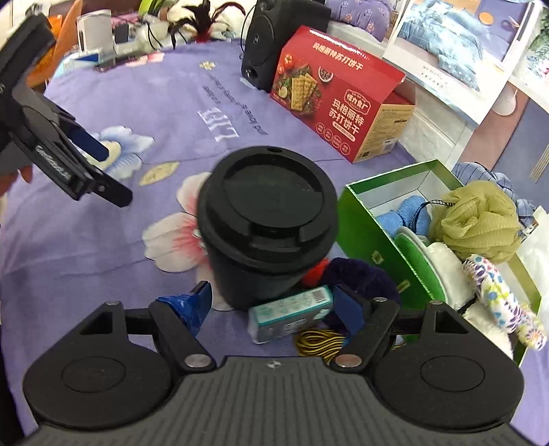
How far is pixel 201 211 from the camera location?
0.450 feet

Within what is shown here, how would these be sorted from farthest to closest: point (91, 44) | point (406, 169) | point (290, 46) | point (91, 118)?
point (91, 44), point (290, 46), point (91, 118), point (406, 169)

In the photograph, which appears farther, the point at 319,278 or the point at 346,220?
the point at 346,220

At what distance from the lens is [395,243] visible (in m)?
0.216

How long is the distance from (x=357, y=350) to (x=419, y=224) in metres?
0.268

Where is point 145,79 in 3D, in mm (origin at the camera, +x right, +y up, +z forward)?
(-274, 304, 430)

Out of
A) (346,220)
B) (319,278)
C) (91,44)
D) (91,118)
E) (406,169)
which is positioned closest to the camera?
(319,278)

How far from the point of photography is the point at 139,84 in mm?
415

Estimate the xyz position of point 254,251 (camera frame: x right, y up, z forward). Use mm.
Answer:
(-10, -14, 123)

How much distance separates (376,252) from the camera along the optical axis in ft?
0.751

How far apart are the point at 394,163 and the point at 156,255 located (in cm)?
39.3

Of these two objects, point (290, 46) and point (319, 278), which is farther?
point (290, 46)

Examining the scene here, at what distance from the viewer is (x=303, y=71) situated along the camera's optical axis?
37.7cm

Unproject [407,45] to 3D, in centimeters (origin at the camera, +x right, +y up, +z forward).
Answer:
(22.1, 29.6, 30.7)

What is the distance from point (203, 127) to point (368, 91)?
0.804ft

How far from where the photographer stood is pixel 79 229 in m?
0.212

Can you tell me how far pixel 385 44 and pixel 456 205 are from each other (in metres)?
0.324

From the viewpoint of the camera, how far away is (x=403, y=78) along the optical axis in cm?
27.4

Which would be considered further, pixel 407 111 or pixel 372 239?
pixel 407 111

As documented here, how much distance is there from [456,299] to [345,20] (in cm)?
52.4

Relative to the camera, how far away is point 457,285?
0.195 m

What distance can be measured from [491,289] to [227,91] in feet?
1.667

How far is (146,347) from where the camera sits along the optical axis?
156mm
